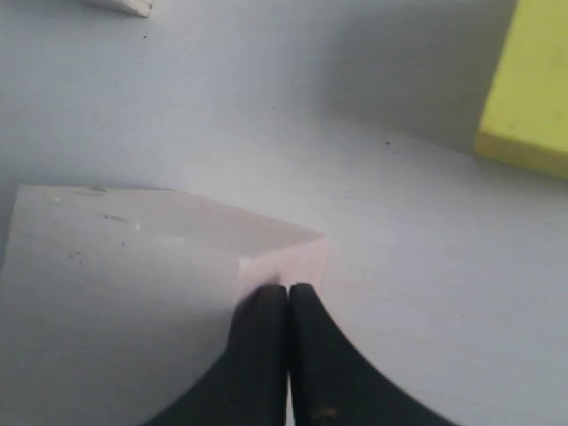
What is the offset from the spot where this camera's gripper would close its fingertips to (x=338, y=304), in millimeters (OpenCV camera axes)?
(21, 11, 59)

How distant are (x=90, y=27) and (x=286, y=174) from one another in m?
0.139

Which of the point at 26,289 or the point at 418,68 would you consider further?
the point at 418,68

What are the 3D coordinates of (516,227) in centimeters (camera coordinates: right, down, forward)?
(8.3, 1.1, 15.6)

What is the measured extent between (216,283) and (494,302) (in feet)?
0.354

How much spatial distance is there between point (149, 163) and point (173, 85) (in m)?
0.040

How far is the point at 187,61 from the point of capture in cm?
21.1

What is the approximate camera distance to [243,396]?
0.068 metres

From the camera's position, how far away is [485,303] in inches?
6.28

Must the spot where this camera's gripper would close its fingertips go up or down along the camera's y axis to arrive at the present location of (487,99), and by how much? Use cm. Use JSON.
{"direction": "up", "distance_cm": 5.7}

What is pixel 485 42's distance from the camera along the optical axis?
0.161 metres

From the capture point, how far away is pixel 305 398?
71mm

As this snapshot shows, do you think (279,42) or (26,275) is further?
(279,42)

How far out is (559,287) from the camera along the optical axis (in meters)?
0.151

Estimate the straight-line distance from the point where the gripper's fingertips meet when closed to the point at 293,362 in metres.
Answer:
0.021

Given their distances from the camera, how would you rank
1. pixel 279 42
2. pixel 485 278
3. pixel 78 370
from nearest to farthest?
1. pixel 78 370
2. pixel 485 278
3. pixel 279 42

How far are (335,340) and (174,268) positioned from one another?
45 millimetres

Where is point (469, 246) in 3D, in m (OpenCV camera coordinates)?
(0.069, 0.019, 0.162)

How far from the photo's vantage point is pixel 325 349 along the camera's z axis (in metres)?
0.083

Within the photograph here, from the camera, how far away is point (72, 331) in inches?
4.70

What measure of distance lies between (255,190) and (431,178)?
0.075 m

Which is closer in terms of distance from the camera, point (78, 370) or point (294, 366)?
point (294, 366)

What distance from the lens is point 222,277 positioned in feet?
0.343

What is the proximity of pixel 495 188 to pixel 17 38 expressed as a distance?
266 mm

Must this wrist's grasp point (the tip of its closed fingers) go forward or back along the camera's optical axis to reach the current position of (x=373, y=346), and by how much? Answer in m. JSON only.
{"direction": "forward", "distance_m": 0.054}

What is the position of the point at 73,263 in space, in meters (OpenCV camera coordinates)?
(-0.056, 0.018, 0.119)

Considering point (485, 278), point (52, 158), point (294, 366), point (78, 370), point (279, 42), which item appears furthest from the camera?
point (52, 158)
